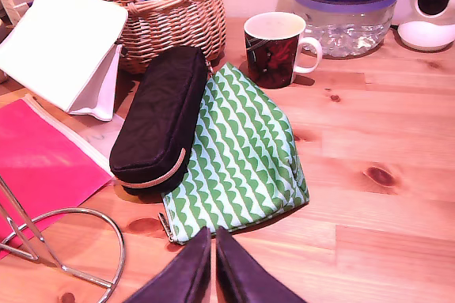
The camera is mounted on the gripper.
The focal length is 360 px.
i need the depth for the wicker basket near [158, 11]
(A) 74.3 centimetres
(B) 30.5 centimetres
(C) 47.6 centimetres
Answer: (C) 47.6 centimetres
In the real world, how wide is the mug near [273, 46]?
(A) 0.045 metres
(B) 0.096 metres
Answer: (B) 0.096 metres
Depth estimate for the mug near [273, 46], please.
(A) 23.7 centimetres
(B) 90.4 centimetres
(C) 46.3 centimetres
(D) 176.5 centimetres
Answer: (C) 46.3 centimetres
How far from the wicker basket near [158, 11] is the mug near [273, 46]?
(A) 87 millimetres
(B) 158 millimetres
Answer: (B) 158 millimetres
